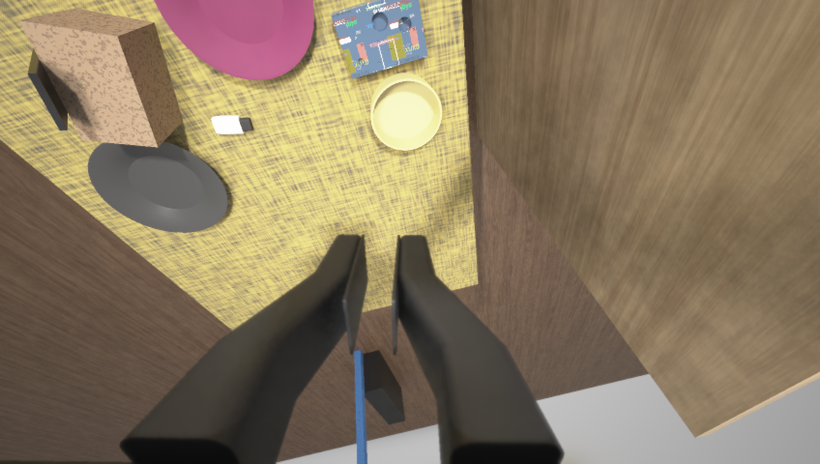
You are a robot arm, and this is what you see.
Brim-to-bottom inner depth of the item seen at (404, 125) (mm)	27 mm
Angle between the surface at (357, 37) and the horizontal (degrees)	0°
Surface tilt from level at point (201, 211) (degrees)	26°
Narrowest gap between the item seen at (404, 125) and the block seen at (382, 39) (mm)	13 mm
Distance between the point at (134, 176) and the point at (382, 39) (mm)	369 mm
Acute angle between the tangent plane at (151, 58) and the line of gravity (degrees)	0°
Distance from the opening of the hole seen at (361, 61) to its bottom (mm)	5 mm
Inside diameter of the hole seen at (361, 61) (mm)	8 mm
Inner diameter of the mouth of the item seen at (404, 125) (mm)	85 mm
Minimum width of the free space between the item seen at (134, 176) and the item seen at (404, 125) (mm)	218 mm
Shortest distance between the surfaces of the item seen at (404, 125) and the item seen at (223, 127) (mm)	149 mm
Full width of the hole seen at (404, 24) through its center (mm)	14 mm
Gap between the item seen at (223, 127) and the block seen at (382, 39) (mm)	138 mm
